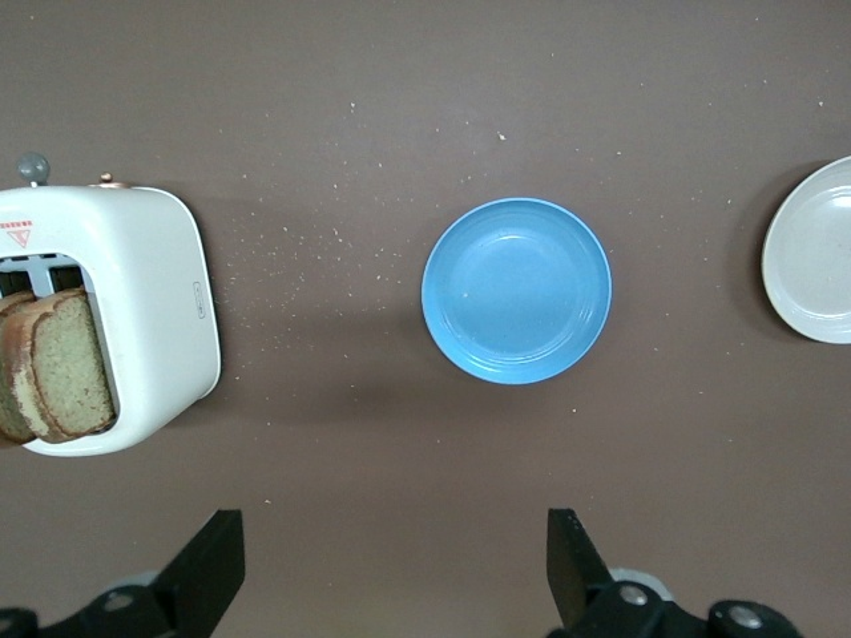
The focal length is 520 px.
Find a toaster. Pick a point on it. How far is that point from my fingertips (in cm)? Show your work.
Where the fingertips would meet: at (397, 519), depth ≈ 16.4 cm
Toaster: at (122, 242), depth ≈ 40.9 cm
Forward = object depth - fingertip depth = 40.9 - 16.4 = 24.5 cm
Right of the fingertips ≈ -23.5 cm
Down from the fingertips ≈ -12.8 cm
Distance = sqrt(forward^2 + right^2 + down^2) = sqrt(24.5^2 + (-23.5)^2 + (-12.8)^2) = 36.3 cm
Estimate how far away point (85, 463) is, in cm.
60.8
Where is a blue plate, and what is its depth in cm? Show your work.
Pixel: (519, 278)
Edge pixels: (422, 291), (610, 291)
Size in the image = 610 - 422 = 188 px
Actual size ≈ 19.7 cm
Depth = focal length * actual size / size in the image = 520 * 19.7 / 188 = 54.5 cm
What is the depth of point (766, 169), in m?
0.53
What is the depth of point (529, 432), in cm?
59.9
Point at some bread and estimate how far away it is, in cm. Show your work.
Pixel: (48, 342)
Edge pixels: (37, 300), (70, 437)
Size in the image = sqrt((70 - 37)^2 + (437 - 300)^2) = 141 px
Actual size ≈ 10.3 cm
Depth = focal length * actual size / size in the image = 520 * 10.3 / 141 = 38.0 cm
